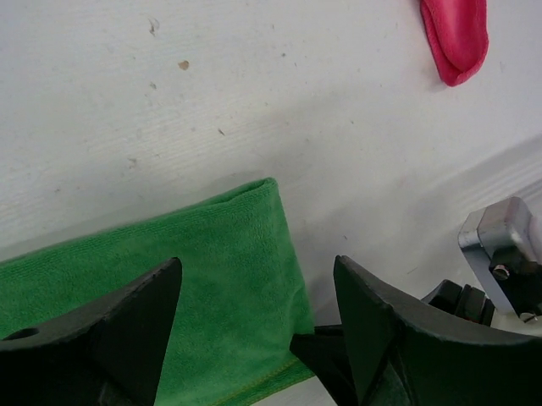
From the camera's viewpoint, is the point at [523, 148] closer in than the point at [110, 134]?
(a) Yes
(b) No

(b) No

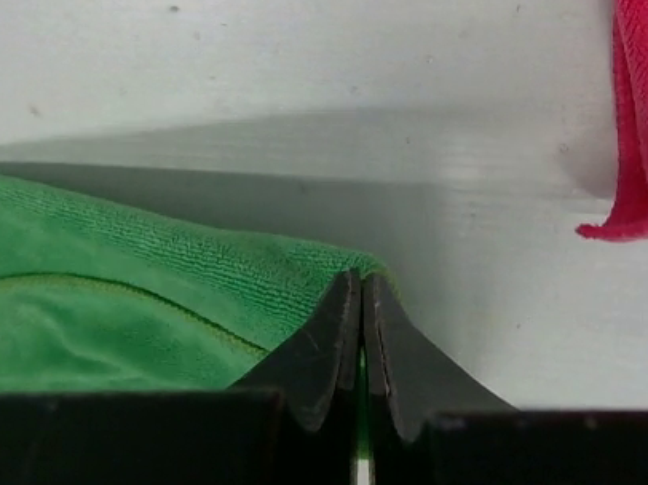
From the camera's viewpoint, is the point at [399, 377] closer in than the point at [484, 458]?
(a) No
(b) Yes

(a) No

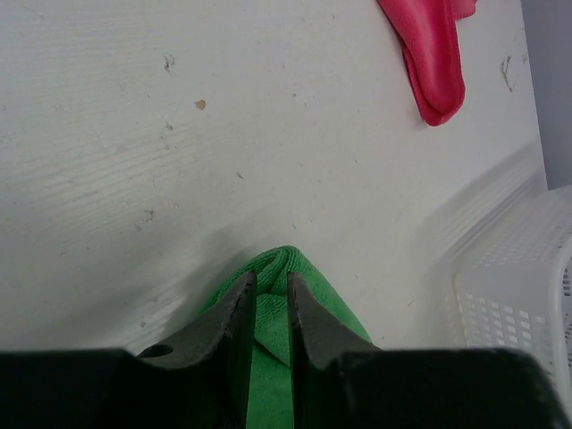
From the camera's viewpoint, is the point at [194, 141] closer in than the point at [550, 290]?
(a) No
(b) Yes

(b) Yes

